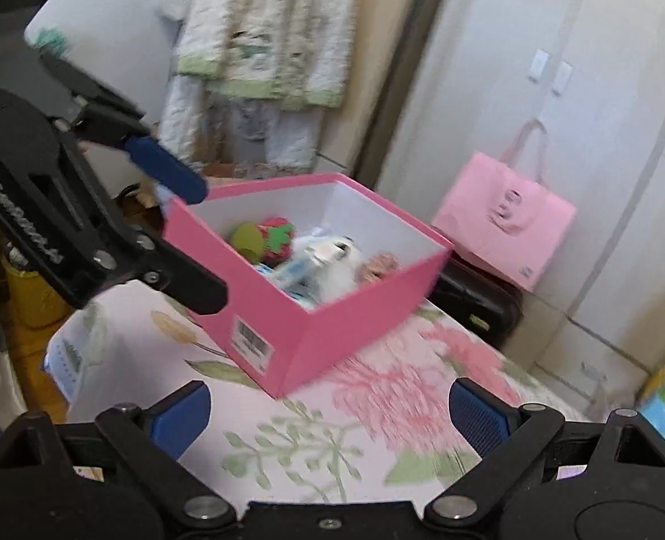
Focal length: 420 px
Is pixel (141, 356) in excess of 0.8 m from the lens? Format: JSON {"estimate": false}
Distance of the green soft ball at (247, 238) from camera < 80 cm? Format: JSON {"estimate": true}
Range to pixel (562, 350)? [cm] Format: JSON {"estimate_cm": 113}
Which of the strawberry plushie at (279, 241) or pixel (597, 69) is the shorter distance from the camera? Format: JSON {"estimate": "strawberry plushie at (279, 241)"}
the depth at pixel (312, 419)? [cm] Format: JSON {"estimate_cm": 36}
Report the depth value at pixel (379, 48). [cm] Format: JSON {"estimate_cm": 125}
